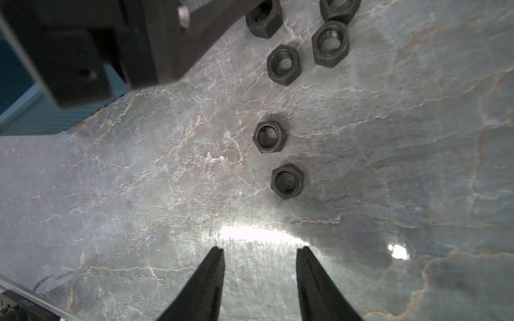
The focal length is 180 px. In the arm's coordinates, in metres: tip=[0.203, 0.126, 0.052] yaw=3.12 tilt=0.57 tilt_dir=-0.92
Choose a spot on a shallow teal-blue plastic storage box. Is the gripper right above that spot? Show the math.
Shallow teal-blue plastic storage box: pixel (49, 117)
Spot straight below the gripper: (279, 229)
Offset right in the image: about -0.240 m
Offset up in the image: about 0.086 m
Image right, in the arm's axes = (cos(yaw), sin(yaw)) = (cos(3.12), sin(3.12)) = (-1.000, 0.022)
Image up, in the arm's axes = (-sin(yaw), cos(yaw)) = (-0.022, -1.000)
Move = offset right * image right + offset up * image up = -0.240 * (-1.000, 0.022) + 0.086 * (-0.022, -1.000) = (0.238, -0.091) m
New position = tip + move = (0.203, 0.126) + (0.238, -0.091) = (0.441, 0.035) m
Distance to move = sqrt(0.238^2 + (-0.091)^2) = 0.255 m
Lined up (within 0.02 m)? 0.255 >= 0.02, so no
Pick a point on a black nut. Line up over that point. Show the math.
Black nut: pixel (331, 38)
Spot straight below the gripper: (279, 229)
Offset right in the image: about 0.034 m
Offset up in the image: about 0.121 m
Image right, in the arm's axes = (cos(yaw), sin(yaw)) = (cos(3.12), sin(3.12)) = (-1.000, 0.022)
Image up, in the arm's axes = (-sin(yaw), cos(yaw)) = (-0.022, -1.000)
Move = offset right * image right + offset up * image up = 0.034 * (-1.000, 0.022) + 0.121 * (-0.022, -1.000) = (-0.037, -0.120) m
New position = tip + move = (0.203, 0.126) + (-0.037, -0.120) = (0.166, 0.006) m
Distance to move = sqrt((-0.037)^2 + (-0.120)^2) = 0.126 m
Lined up before moving (within 0.02 m)? 0.126 >= 0.02, so no
